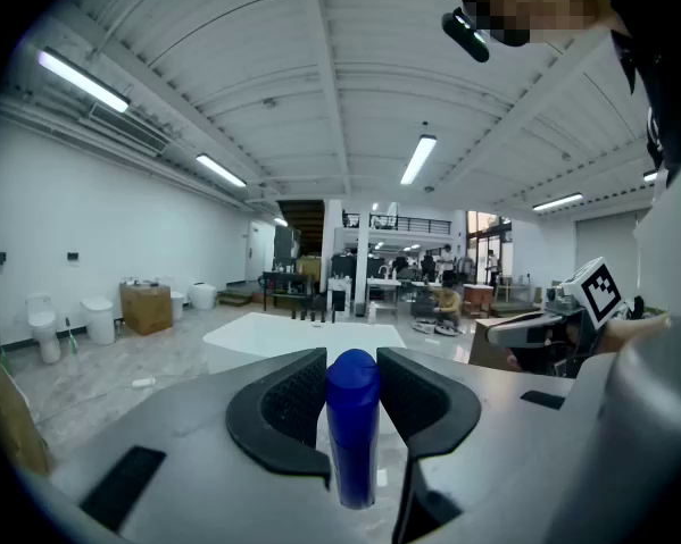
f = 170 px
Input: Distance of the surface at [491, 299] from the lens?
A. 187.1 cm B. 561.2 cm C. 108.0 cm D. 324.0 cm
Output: D
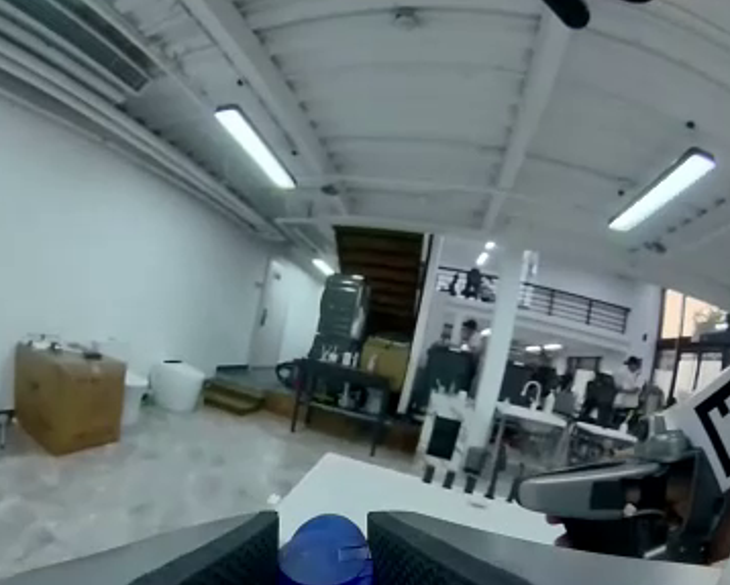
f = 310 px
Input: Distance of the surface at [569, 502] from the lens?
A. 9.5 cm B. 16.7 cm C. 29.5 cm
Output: B
